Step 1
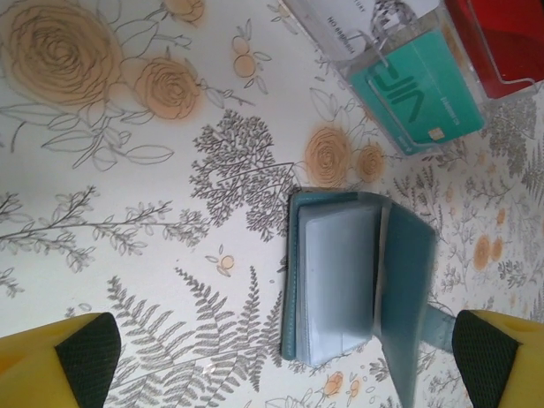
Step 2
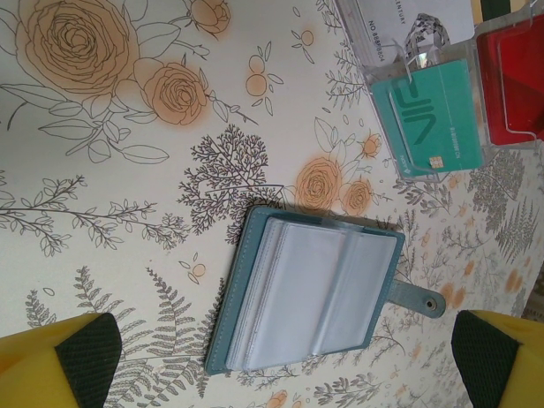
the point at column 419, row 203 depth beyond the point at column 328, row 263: 0.074 m.
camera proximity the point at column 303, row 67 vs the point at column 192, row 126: The point at column 192, row 126.
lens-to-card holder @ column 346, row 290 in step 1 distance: 0.219 m.
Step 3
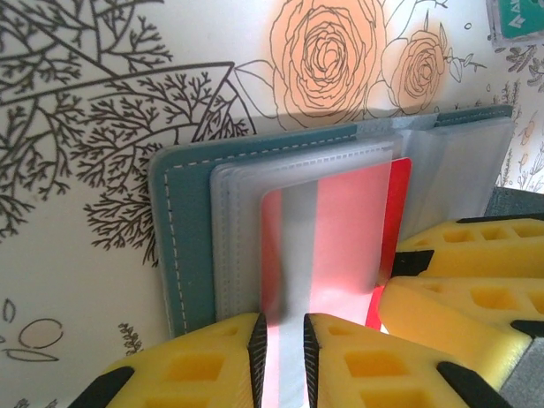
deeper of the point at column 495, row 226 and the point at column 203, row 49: The point at column 495, row 226.
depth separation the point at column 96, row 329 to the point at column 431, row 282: 0.026 m.
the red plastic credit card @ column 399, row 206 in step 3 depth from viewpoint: 0.108 m.
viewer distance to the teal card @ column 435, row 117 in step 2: 0.221 m.
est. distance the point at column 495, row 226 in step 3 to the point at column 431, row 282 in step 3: 0.044 m.
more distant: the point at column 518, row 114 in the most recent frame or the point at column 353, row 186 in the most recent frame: The point at column 518, row 114 in the most recent frame.
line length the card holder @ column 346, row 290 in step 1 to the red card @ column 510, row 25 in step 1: 0.185 m.
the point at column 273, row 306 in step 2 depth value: 0.208 m.
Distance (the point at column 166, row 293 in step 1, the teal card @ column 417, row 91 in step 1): 0.191 m.
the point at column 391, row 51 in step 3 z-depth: 0.100 m.
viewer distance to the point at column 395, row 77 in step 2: 0.213 m.
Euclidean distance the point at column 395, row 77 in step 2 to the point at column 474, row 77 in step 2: 0.045 m.
